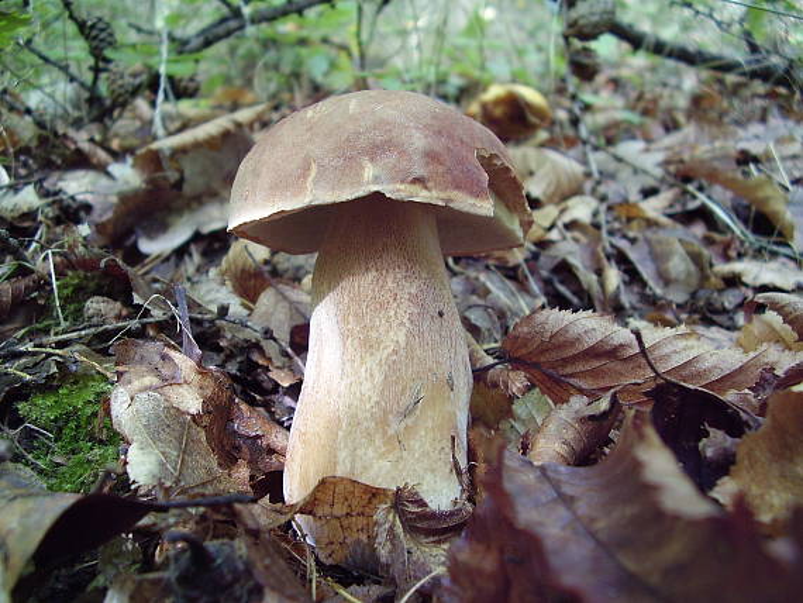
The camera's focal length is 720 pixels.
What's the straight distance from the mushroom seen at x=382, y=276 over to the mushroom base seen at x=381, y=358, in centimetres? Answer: roughly 2.8 centimetres
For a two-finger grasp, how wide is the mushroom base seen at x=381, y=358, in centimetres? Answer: roughly 5.1 centimetres
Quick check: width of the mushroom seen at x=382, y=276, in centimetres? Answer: roughly 8.6 centimetres
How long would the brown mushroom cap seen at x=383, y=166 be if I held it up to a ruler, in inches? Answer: roughly 3.2 inches
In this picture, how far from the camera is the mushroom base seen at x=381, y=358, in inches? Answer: roughly 8.8 inches
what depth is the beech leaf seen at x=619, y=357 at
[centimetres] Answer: roughly 24.1 centimetres
